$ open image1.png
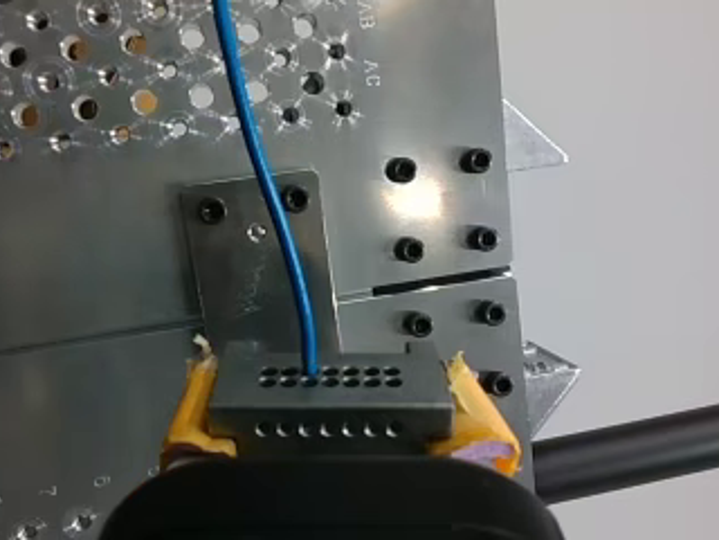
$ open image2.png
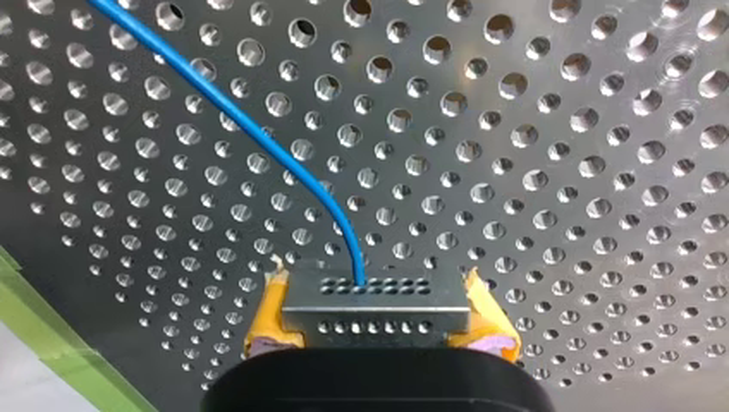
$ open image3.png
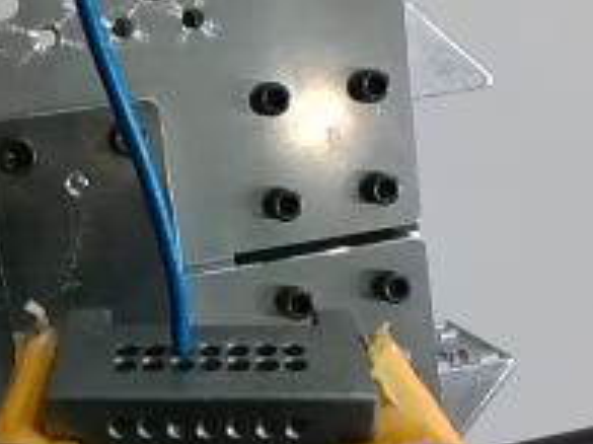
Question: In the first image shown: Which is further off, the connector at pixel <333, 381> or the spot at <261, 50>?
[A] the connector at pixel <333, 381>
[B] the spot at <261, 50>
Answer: [B]

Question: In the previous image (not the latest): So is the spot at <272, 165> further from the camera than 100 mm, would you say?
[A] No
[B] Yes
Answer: [B]

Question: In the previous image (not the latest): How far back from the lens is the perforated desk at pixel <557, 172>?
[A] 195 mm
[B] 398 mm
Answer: [A]

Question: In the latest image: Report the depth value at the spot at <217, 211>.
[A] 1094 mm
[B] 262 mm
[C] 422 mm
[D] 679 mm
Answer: [B]

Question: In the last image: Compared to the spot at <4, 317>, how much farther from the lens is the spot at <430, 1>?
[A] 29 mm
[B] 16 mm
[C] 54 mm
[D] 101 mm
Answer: [C]

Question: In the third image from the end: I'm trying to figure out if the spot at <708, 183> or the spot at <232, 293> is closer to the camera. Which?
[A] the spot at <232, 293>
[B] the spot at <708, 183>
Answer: [A]

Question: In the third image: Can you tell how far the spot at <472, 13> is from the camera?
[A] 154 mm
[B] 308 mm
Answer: [B]

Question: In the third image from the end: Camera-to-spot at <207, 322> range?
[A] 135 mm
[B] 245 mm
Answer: [B]

